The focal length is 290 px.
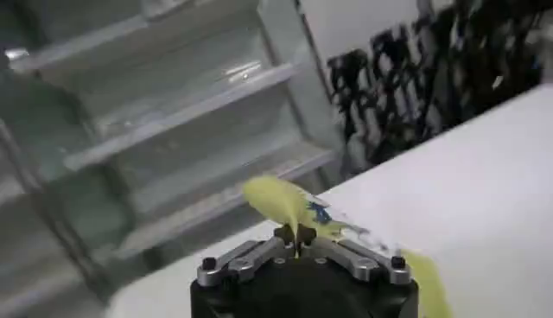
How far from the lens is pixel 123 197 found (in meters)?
1.323

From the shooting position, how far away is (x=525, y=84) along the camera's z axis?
1.376 metres

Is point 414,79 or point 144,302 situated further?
point 414,79

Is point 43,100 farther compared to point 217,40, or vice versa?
point 217,40

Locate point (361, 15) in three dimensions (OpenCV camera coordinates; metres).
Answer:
(0.491, -0.860, 1.654)

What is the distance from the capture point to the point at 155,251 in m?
1.385

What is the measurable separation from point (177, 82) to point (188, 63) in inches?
4.08

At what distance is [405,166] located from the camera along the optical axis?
64.3 cm

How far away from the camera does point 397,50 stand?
4.278 ft

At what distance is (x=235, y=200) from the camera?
107.4 cm

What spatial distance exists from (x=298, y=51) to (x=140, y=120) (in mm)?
792

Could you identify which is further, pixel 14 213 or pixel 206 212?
pixel 14 213

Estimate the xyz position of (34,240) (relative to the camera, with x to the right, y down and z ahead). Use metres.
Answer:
(-1.067, 0.343, 1.241)

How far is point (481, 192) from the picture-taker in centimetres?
45.3

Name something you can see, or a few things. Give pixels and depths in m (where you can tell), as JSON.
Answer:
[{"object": "white table", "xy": [467, 187], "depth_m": 0.482}, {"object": "lime T-shirt", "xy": [281, 203]}]

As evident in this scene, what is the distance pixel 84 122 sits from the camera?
1.256m

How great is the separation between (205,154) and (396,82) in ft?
3.117

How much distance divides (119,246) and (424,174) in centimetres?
107.0
